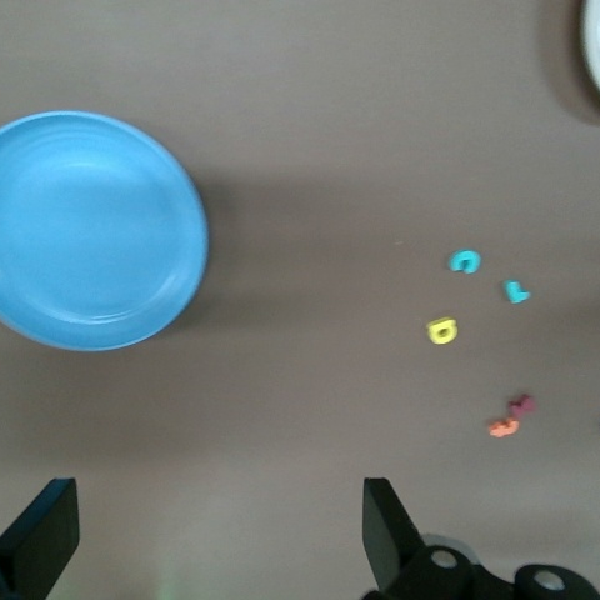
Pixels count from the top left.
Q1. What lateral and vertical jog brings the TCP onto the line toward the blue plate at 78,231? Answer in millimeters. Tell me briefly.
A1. 136mm left and 102mm up in the gripper frame.

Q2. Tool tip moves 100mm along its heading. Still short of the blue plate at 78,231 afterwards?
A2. Yep

